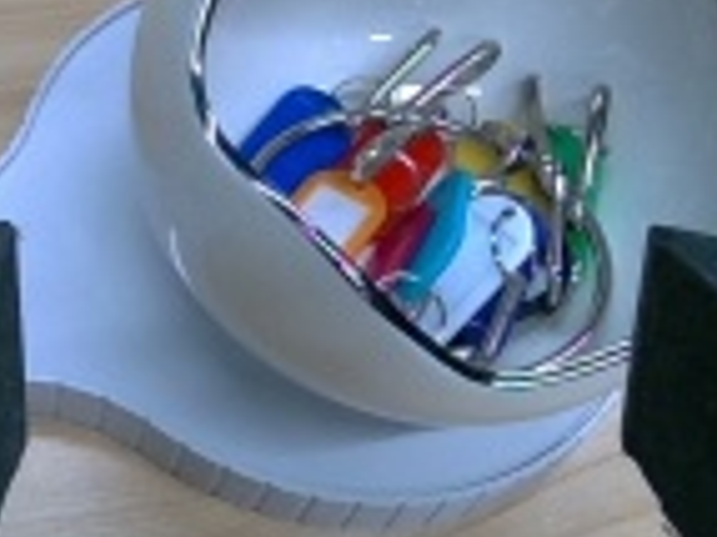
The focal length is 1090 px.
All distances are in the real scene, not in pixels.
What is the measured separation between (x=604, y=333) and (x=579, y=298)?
0.01m

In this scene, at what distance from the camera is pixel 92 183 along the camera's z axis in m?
0.27

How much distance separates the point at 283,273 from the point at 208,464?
0.216 ft

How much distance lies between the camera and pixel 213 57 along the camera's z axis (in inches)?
10.43

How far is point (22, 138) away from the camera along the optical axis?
26.5 centimetres

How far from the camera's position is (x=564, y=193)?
0.890 ft

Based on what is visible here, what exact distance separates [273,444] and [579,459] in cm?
8.3

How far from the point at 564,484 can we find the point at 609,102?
0.308 feet

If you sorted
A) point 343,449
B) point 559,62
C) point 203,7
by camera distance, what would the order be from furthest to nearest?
1. point 559,62
2. point 343,449
3. point 203,7

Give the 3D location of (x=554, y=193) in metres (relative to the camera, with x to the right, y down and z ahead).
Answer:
(0.046, -0.018, 0.270)

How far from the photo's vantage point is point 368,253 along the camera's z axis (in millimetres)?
260

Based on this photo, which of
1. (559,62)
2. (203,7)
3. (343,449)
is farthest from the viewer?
(559,62)

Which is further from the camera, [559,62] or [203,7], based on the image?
[559,62]

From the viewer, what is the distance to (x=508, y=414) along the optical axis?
0.21 m

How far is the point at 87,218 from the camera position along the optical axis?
259 mm

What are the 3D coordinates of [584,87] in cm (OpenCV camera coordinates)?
(5.6, -4.6, 28.2)

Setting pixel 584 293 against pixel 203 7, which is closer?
pixel 203 7

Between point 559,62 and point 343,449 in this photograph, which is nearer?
point 343,449

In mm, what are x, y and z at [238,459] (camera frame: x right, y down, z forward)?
(-27, 42, 237)

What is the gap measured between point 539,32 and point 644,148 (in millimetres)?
41

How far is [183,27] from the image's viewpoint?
0.622 feet

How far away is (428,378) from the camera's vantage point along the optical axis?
0.20 meters

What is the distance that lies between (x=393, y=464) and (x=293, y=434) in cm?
2.4
